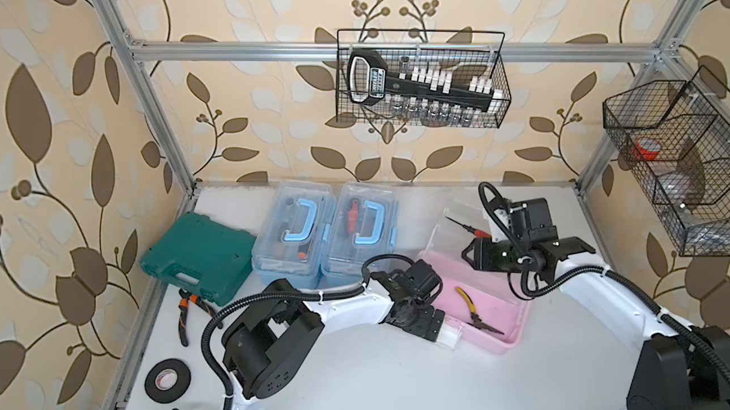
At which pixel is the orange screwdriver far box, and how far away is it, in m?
(352, 215), 1.055 m
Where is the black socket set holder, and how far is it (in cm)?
(369, 83), 88.0 cm
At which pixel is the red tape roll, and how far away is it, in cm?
(644, 148), 82.1 cm
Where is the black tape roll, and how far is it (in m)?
(181, 386), 0.850 m
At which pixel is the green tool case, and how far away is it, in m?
(212, 258), 1.004 m
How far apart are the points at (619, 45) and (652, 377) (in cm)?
79.2
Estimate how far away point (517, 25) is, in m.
0.90
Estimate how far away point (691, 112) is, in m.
0.82
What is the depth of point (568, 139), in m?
1.13
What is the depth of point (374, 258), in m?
0.89
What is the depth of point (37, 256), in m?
0.71
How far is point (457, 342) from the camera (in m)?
0.88
